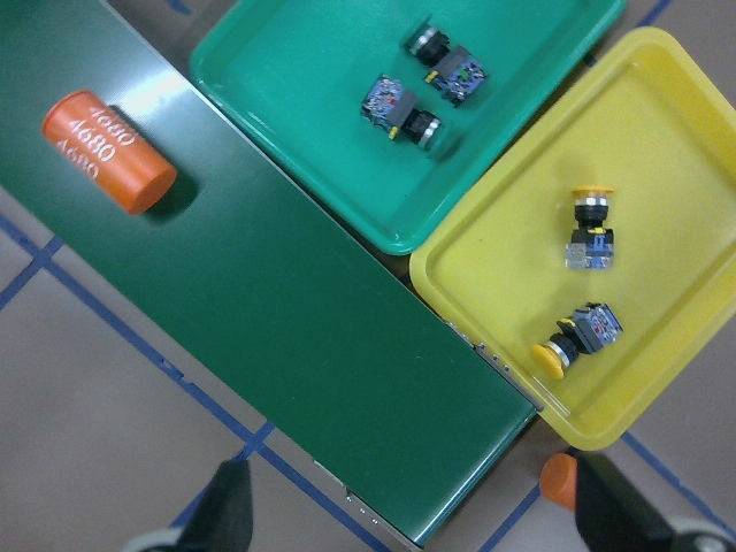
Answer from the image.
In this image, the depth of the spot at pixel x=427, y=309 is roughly 0.43 m.
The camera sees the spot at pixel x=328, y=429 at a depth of 0.42 m.
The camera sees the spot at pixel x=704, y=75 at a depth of 0.49 m.
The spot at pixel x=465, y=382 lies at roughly 0.44 m from the camera.
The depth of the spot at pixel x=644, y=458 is 0.53 m.
